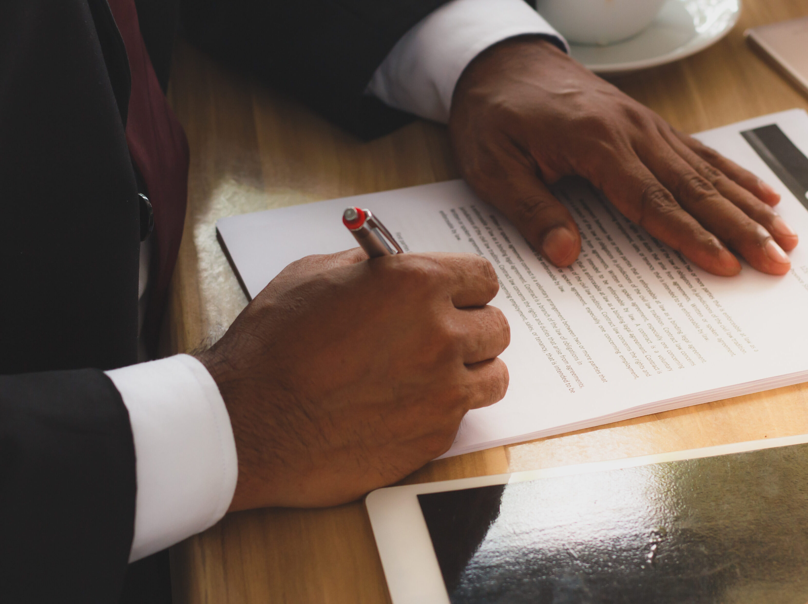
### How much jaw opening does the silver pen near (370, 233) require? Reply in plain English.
Roughly 0.013 meters.

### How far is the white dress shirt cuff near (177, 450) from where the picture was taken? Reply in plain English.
I'd estimate 0.382 meters.

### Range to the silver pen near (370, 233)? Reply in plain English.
The silver pen near (370, 233) sits about 0.396 meters away.

